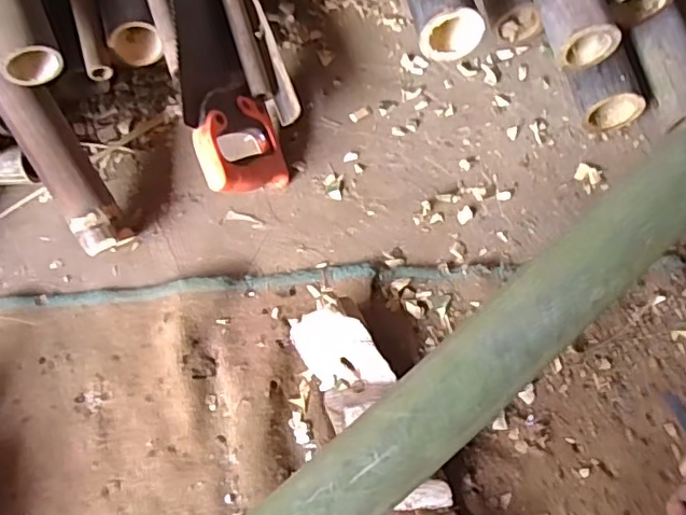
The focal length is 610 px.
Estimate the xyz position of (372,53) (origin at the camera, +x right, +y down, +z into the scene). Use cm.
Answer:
(4.0, -26.1, 78.1)

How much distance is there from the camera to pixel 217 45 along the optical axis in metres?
0.707

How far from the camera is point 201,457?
60.7cm

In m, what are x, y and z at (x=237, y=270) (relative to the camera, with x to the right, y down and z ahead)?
(-0.114, 0.016, 0.679)

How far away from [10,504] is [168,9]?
53.6 cm

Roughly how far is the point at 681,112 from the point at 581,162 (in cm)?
11.5

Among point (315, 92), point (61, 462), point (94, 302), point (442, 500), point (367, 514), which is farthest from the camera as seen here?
point (315, 92)

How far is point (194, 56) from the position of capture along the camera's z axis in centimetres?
67.0

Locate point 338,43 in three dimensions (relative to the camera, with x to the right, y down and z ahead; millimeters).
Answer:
(-3, -275, 790)

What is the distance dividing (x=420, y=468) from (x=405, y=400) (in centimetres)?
4.9

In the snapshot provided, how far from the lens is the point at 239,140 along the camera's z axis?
750mm

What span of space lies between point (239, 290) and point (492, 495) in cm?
33.3

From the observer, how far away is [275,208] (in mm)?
709

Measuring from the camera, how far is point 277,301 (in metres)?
0.661

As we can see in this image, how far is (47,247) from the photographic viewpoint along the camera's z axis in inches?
28.32

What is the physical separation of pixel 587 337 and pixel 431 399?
0.260 meters

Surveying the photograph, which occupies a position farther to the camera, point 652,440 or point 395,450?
point 652,440

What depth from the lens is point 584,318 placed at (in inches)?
17.73

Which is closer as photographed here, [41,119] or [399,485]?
[399,485]

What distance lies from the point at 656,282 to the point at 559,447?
0.204 metres

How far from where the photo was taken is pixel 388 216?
69.4 cm

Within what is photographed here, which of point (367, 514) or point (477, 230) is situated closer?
point (367, 514)

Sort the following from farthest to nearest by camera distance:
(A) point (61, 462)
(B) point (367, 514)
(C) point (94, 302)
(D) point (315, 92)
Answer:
(D) point (315, 92), (C) point (94, 302), (A) point (61, 462), (B) point (367, 514)
